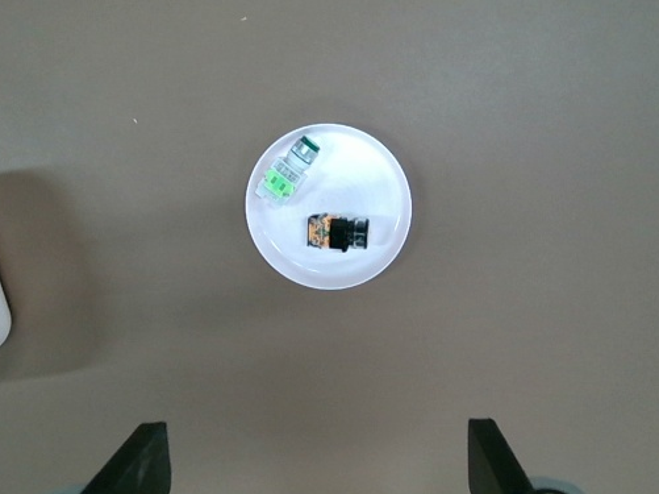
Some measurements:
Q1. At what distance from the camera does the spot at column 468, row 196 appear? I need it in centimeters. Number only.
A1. 55.9

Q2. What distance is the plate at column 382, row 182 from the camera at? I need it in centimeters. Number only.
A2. 56.2

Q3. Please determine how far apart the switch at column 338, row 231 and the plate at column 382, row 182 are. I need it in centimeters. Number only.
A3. 7.3

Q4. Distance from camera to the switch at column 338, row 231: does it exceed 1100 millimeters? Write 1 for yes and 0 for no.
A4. 0

